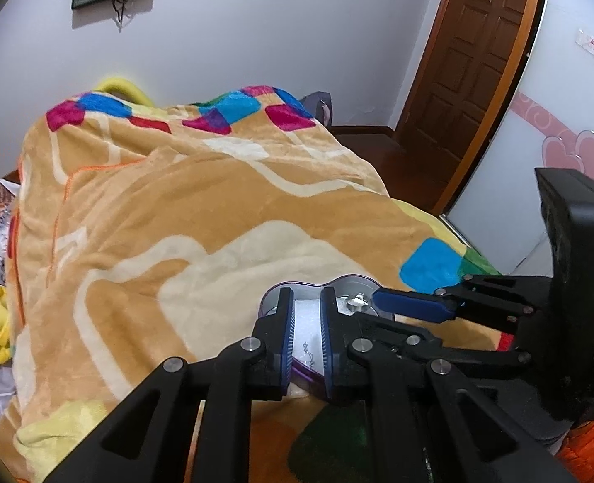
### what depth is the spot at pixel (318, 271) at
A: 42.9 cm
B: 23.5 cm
B

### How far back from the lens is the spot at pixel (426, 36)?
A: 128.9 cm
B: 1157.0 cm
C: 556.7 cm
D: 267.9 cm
A

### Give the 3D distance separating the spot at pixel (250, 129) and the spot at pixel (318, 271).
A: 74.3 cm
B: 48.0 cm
B

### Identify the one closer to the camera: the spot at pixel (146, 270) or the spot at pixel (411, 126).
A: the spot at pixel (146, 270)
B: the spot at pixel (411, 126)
A

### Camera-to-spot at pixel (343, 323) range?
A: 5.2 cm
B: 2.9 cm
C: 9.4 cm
C

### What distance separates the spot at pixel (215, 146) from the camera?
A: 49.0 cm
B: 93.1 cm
A

